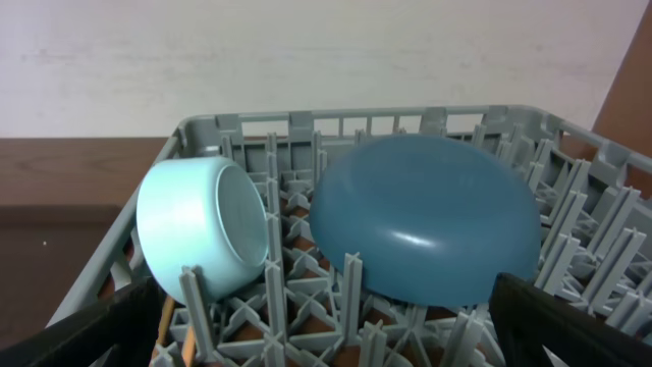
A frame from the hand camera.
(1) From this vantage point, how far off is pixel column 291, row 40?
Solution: 53.7 centimeters.
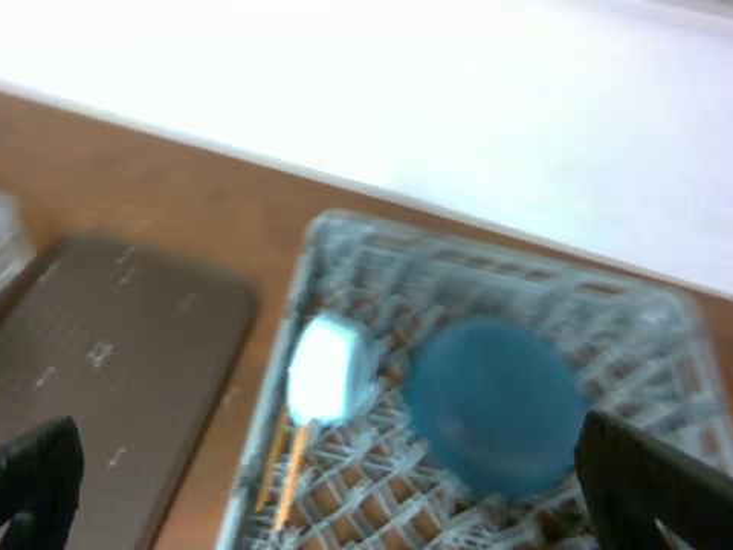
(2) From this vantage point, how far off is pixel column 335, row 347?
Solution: 49.3 centimeters.
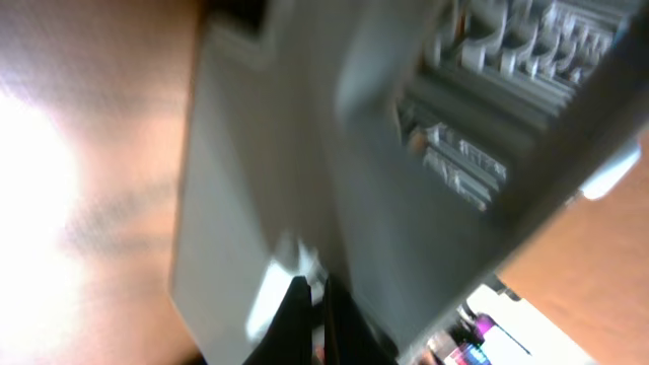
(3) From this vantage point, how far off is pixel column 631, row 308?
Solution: 54.5 centimeters.
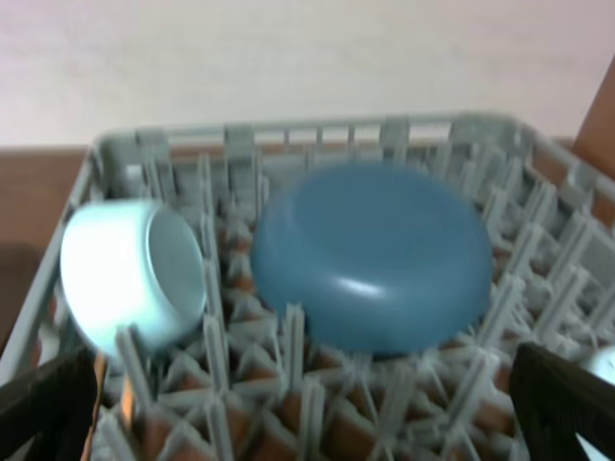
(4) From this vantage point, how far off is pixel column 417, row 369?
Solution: 31.5 centimeters.
